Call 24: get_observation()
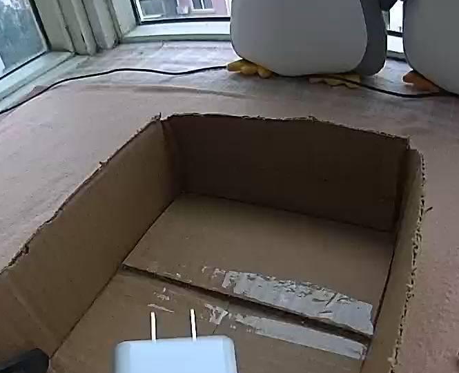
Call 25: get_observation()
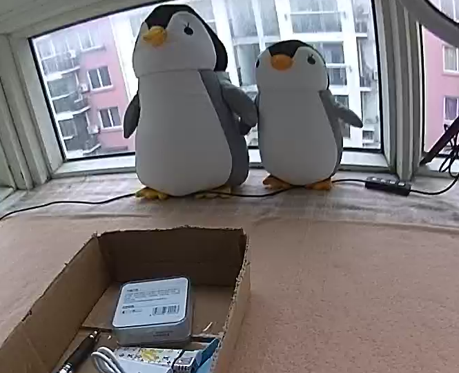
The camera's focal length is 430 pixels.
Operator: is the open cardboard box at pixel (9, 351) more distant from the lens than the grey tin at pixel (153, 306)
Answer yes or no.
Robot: No.
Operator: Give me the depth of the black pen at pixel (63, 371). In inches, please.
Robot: 12.4 in.
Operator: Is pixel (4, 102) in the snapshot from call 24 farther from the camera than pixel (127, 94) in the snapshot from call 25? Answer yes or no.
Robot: No.
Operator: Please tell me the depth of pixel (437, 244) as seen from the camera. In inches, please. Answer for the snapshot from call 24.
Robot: 9.7 in.
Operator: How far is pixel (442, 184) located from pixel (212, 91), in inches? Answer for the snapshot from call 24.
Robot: 10.2 in.
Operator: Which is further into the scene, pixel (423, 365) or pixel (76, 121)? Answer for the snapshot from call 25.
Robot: Pixel (76, 121).
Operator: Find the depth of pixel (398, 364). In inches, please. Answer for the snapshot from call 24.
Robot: 7.3 in.
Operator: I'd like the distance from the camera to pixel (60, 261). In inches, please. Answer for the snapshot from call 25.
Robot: 20.7 in.
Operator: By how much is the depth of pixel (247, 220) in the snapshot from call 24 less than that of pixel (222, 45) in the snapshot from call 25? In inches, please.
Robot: 14.0 in.
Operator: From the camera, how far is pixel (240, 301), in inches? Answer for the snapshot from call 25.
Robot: 13.4 in.
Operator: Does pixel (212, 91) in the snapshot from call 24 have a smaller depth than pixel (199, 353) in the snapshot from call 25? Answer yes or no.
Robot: No.
